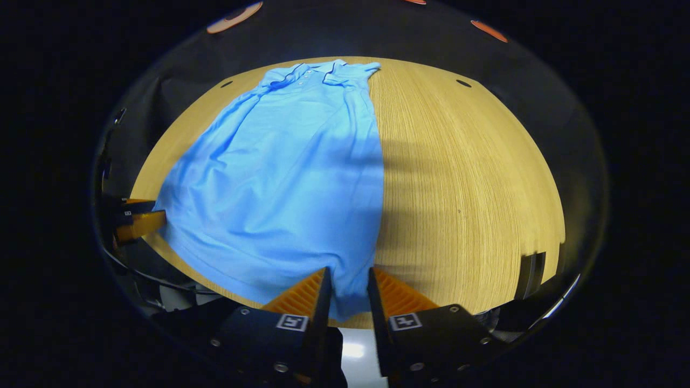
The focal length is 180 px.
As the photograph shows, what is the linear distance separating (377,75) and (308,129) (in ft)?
0.890

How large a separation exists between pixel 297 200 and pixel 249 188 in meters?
0.060

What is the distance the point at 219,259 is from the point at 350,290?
0.457ft

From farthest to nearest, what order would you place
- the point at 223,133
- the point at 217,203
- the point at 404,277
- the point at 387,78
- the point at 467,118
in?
the point at 387,78 > the point at 467,118 > the point at 223,133 > the point at 217,203 > the point at 404,277

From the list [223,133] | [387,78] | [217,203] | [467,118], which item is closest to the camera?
[217,203]

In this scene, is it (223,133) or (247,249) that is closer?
(247,249)

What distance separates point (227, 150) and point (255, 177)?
0.087 metres

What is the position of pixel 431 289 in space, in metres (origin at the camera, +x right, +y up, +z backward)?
(0.081, -0.097, -0.128)

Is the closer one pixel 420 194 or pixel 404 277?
pixel 404 277

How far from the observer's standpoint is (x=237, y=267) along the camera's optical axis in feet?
0.442

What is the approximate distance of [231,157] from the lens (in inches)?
7.49

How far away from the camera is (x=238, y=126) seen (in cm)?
21.7

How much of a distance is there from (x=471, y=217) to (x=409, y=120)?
175 mm

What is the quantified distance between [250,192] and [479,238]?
25.7 centimetres

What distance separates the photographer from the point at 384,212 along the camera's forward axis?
16.2 centimetres

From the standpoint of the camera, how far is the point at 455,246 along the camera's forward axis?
144 millimetres

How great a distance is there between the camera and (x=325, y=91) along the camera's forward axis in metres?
0.252

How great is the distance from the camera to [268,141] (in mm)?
198

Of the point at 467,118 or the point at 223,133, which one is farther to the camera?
the point at 467,118

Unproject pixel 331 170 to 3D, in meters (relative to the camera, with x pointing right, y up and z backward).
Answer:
(-0.015, 0.033, -0.177)

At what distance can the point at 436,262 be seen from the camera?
139mm

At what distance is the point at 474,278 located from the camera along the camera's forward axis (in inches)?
4.96

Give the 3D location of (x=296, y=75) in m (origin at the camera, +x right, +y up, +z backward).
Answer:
(-0.120, 0.337, -0.300)
